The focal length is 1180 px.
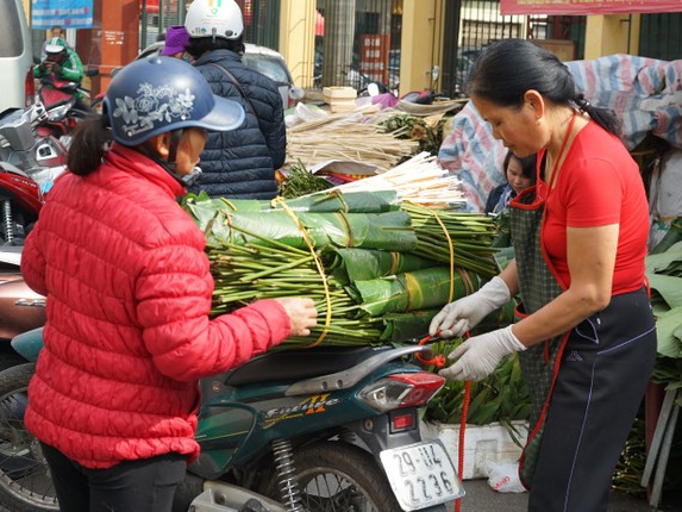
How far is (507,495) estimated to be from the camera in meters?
4.89

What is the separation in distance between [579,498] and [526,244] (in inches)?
27.2

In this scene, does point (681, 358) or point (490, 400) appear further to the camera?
point (490, 400)

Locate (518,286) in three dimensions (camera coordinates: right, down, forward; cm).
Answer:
(53, 9, 353)

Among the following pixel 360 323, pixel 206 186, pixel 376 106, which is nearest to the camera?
pixel 360 323

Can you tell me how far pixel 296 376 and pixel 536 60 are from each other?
1.27 m

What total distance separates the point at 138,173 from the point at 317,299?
86 centimetres

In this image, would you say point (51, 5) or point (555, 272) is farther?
point (51, 5)

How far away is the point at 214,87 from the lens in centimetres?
500

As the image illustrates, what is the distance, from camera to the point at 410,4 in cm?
1633

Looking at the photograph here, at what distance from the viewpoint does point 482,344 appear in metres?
3.21

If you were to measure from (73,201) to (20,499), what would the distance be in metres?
2.16

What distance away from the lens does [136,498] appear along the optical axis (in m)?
2.84

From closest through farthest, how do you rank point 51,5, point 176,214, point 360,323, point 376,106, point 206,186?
point 176,214 < point 360,323 < point 206,186 < point 376,106 < point 51,5

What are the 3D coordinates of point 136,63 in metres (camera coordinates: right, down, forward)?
(-0.50, -0.47, 2.90)

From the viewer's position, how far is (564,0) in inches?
333

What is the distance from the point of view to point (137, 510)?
9.38 feet

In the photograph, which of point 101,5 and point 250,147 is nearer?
point 250,147

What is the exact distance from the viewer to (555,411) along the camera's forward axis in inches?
122

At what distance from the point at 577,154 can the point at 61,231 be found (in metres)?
1.28

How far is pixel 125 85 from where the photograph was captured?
110 inches

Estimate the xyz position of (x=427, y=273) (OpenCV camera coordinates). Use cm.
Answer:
(28, 5, 375)

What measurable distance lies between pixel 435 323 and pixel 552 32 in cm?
1150
